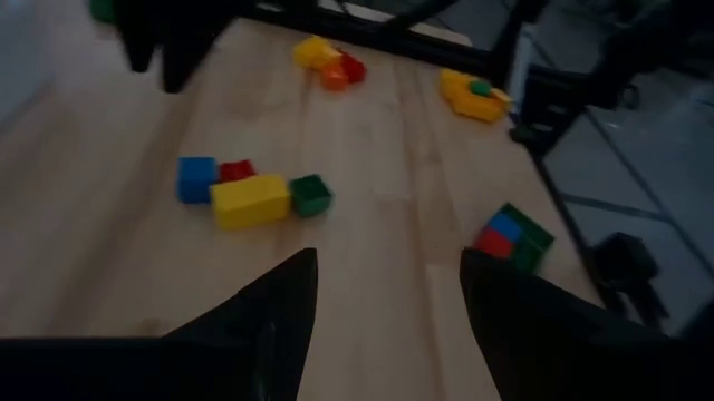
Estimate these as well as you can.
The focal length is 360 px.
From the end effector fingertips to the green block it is 234 mm.
